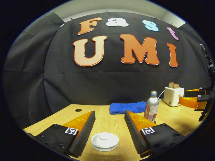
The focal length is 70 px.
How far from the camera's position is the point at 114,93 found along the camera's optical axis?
585 mm

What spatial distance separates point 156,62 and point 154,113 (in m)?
0.48

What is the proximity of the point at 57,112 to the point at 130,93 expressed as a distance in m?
0.61

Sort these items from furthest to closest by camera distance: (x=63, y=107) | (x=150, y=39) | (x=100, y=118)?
(x=63, y=107)
(x=150, y=39)
(x=100, y=118)

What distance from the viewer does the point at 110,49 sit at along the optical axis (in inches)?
21.35

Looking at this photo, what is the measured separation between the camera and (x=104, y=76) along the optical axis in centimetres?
57.6

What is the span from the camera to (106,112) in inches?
17.99

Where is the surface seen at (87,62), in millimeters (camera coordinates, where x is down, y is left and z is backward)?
(-176, 168, -572)

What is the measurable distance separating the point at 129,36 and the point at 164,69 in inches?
17.68

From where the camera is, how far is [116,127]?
0.27m

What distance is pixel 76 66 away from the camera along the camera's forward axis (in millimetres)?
574

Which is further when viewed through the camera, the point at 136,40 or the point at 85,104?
the point at 85,104

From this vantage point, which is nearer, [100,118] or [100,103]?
[100,118]

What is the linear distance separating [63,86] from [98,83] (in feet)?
1.14

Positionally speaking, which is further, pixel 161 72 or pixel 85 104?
pixel 85 104

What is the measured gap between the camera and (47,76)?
0.52 metres

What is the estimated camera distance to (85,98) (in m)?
0.61

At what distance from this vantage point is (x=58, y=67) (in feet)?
1.83

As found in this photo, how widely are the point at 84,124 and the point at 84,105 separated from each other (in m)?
0.58

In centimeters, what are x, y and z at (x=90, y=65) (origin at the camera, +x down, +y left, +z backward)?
(-14.3, 14.5, -57.3)

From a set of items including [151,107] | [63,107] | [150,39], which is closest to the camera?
[151,107]

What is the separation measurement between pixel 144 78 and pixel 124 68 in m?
0.19

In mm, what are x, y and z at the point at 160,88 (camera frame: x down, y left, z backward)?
(84, -480, -517)
